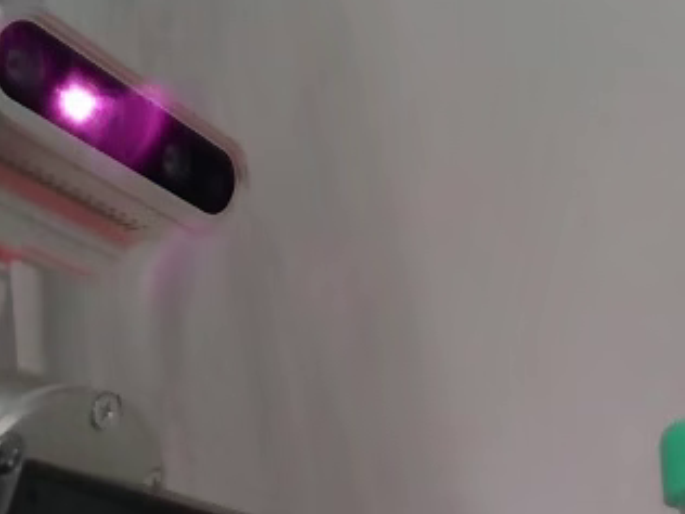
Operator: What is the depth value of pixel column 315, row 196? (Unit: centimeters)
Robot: 88.0 cm from the camera.
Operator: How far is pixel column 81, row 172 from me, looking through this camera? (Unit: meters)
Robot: I'd estimate 0.258 m.
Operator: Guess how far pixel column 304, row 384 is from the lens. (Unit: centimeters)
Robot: It's about 93.1 cm away.
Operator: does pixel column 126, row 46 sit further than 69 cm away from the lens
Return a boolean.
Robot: true
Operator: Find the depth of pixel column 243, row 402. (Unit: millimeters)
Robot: The camera is 1029 mm from pixel column 243, row 402.
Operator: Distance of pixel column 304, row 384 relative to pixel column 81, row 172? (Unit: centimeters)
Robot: Just about 68.1 cm.
